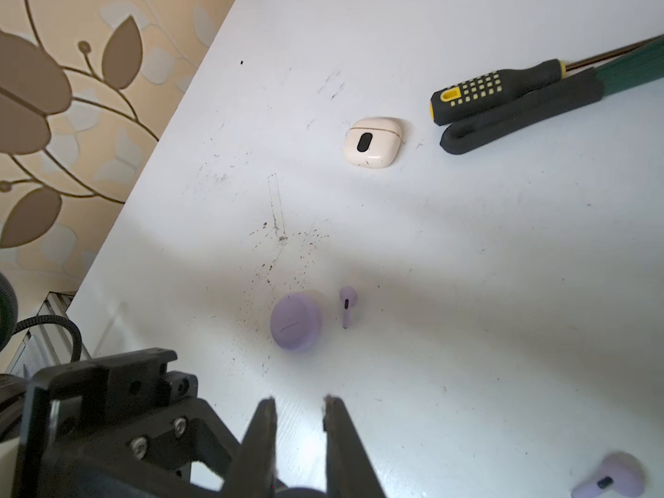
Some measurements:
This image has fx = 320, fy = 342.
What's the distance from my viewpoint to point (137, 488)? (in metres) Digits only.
0.101

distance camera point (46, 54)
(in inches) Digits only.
16.2

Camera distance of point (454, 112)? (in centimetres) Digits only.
27.0

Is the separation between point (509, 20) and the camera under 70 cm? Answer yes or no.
yes

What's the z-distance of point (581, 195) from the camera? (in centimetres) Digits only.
23.6

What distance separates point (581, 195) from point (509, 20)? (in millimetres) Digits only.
173

